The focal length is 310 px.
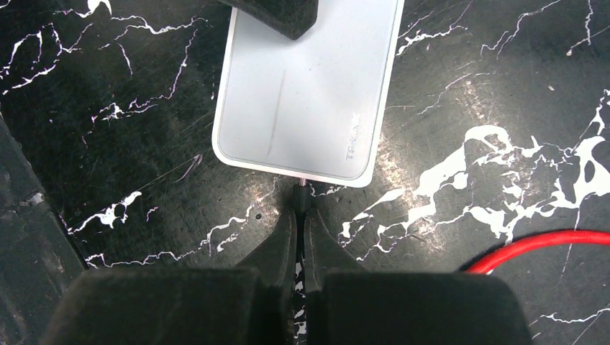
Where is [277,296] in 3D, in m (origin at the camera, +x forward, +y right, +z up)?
(0.044, -0.004, -0.017)

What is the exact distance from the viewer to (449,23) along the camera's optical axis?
0.477ft

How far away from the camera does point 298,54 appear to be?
0.415ft

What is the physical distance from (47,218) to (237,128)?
121 millimetres

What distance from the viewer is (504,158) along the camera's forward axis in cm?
14.7

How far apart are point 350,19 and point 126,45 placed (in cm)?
11.2

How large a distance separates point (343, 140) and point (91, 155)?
12.9 cm

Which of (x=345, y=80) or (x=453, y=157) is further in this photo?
(x=453, y=157)

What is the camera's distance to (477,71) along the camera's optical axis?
146 millimetres

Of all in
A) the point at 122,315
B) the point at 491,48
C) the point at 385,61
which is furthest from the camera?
the point at 491,48

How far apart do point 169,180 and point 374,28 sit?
11.8cm

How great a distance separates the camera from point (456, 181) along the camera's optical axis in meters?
0.149

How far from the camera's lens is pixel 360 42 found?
125mm

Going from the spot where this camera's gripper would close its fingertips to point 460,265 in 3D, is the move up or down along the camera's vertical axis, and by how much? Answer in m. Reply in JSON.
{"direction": "down", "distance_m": 0.026}

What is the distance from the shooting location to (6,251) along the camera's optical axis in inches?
6.52

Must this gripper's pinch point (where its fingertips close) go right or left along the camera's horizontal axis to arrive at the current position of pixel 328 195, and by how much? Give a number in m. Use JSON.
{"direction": "right", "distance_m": 0.019}

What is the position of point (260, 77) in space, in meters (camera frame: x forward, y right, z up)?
(0.128, -0.018, 0.040)

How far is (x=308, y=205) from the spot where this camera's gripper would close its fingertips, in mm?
10

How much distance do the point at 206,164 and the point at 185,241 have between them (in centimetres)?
4.1

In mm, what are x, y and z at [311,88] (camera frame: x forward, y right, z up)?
(127, 2, 35)

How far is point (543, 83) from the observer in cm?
14.4

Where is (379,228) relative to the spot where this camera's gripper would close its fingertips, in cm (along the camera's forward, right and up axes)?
(0.2, 4.4, -0.8)

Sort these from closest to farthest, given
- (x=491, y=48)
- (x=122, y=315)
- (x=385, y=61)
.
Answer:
1. (x=122, y=315)
2. (x=385, y=61)
3. (x=491, y=48)

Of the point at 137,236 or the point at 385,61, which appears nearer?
the point at 385,61

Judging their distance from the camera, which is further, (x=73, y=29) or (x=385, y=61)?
(x=73, y=29)

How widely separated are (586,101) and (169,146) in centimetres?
20.0

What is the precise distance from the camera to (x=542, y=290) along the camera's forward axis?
149 mm
